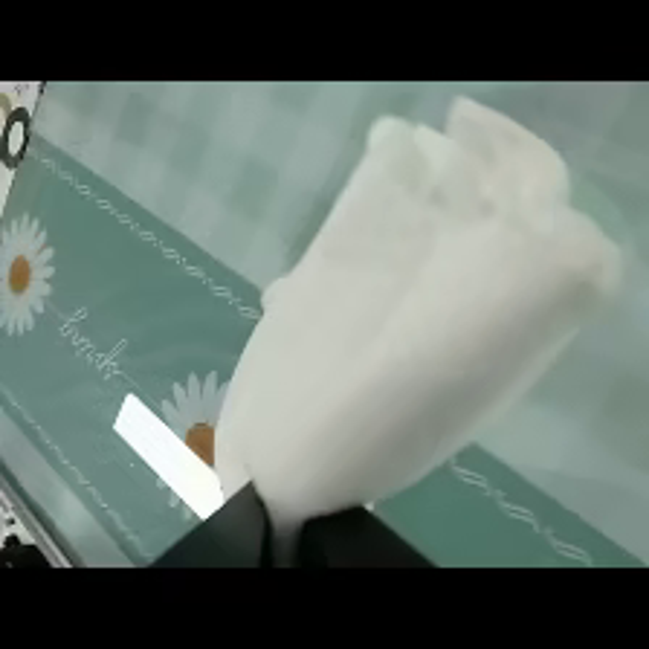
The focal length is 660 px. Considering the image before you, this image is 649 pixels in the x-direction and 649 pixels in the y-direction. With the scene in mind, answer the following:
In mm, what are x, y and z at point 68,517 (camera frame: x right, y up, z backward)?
(-207, -152, -644)

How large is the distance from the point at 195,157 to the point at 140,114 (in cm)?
8.1

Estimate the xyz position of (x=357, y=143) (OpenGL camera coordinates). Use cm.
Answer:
(4.9, 14.0, -42.7)

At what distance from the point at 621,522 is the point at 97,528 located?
444 mm

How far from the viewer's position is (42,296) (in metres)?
0.66

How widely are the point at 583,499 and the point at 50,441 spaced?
19.42 inches

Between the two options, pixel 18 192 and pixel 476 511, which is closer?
pixel 476 511

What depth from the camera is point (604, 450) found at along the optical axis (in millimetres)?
354

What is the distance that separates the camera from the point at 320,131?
44.5 cm

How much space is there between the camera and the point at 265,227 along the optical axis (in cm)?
48.1

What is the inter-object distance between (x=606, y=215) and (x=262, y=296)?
23.3 cm

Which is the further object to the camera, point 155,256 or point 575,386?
point 155,256

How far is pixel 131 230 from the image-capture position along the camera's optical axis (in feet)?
1.89

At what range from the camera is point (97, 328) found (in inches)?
23.97

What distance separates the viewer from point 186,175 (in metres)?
0.53

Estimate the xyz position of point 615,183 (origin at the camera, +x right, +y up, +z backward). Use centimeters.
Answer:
(17.0, 9.0, -34.0)

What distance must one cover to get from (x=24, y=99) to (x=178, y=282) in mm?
295

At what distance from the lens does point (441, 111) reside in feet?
1.29

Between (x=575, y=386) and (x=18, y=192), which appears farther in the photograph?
(x=18, y=192)

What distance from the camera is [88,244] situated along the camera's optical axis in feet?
2.02

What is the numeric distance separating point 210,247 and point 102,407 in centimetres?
19.1
